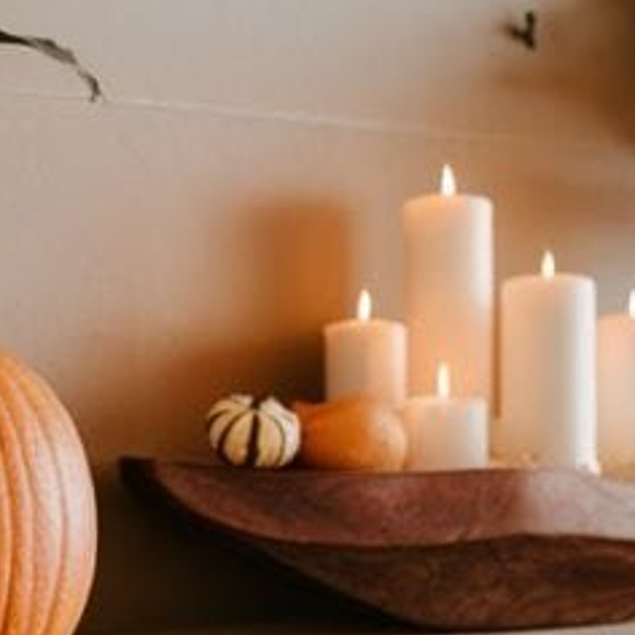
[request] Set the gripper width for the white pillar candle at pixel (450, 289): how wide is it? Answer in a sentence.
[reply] I'd put it at 0.06 m.
